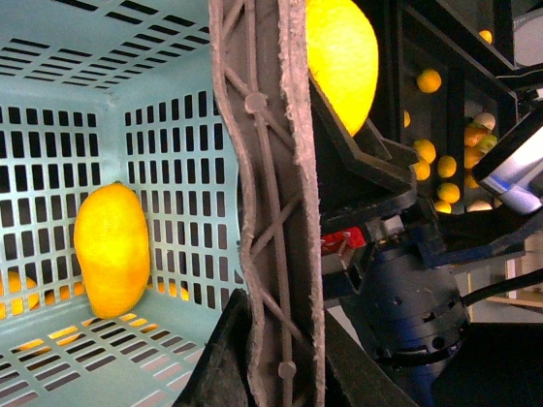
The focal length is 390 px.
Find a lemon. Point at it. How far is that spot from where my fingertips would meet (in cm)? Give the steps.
Where the fingertips would meet: pixel (271, 285), depth ≈ 10.2 cm
Lemon: pixel (111, 251), depth ≈ 31.1 cm
Forward = object depth - fingertip depth = 31.1 - 10.2 = 20.9 cm
Right of the fingertips ≈ -10.7 cm
Down from the fingertips ≈ 1.0 cm
Total distance = √(forward² + right² + down²) = √(20.9² + (-10.7)² + 1.0²) = 23.5 cm
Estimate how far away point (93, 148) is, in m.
0.340
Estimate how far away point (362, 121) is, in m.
0.143
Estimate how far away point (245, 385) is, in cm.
6.9
